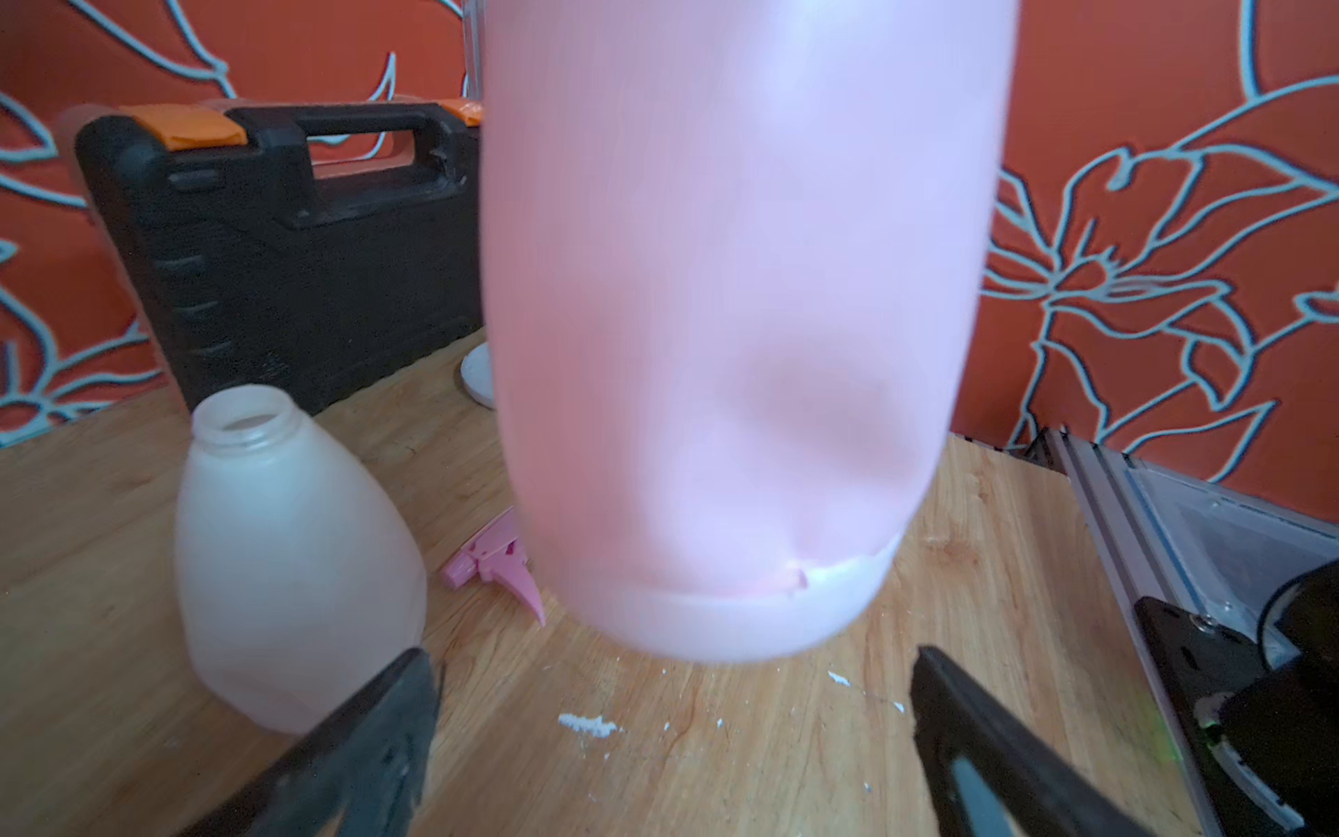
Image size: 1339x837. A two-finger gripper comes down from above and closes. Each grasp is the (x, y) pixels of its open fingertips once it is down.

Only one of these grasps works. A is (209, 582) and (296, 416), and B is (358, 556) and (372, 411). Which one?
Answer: A

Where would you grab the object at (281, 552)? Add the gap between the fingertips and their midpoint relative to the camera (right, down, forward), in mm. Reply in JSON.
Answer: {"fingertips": [[159, 527], [338, 432]], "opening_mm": 58, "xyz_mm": [-156, 24, 174]}

